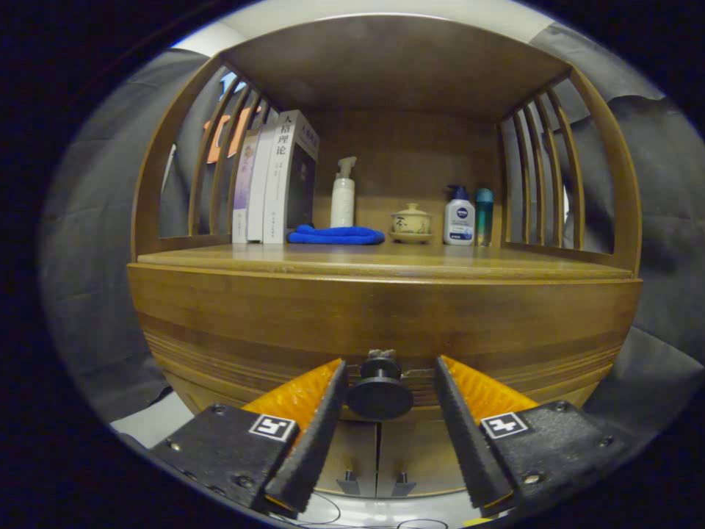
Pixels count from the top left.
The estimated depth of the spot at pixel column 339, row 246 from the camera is 311 mm.
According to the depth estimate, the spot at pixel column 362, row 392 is 115 mm from the camera.
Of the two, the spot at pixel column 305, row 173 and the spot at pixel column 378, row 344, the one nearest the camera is the spot at pixel column 378, row 344.
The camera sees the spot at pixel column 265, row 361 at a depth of 160 mm.
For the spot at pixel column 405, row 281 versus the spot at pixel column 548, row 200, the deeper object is the spot at pixel column 548, row 200.
